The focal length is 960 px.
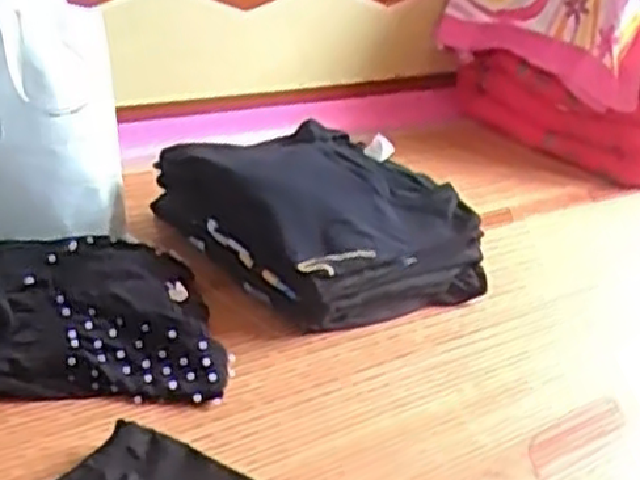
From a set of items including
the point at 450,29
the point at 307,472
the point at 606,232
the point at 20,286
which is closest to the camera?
the point at 307,472

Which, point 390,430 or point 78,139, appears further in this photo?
point 78,139

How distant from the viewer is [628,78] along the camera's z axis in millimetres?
1551

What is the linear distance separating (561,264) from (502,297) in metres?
0.180

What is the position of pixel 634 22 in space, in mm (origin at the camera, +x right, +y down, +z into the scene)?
(509, -352, 1552)

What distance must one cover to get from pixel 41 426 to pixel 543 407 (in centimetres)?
46.7

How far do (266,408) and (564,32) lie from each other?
982mm

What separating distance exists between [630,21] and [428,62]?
379 millimetres

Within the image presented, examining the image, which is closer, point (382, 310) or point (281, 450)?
point (281, 450)

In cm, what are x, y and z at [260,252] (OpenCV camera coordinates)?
(-6.4, 1.3, 103.4)

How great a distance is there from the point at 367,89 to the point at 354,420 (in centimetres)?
92.6

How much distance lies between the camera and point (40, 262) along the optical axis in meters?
0.986

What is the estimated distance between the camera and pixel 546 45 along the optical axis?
5.270ft

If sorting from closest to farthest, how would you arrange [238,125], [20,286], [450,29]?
[20,286] < [238,125] < [450,29]

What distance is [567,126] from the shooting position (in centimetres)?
159.4

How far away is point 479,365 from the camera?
1005 millimetres

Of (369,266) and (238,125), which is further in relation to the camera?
(238,125)

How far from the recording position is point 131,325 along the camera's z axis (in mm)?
885

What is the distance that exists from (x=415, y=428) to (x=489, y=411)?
90 mm

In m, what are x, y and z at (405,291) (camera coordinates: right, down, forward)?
(0.094, 0.057, 1.052)

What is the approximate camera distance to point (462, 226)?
1108 millimetres

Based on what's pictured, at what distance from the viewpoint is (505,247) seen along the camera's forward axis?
1.275 m

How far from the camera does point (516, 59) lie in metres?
1.687
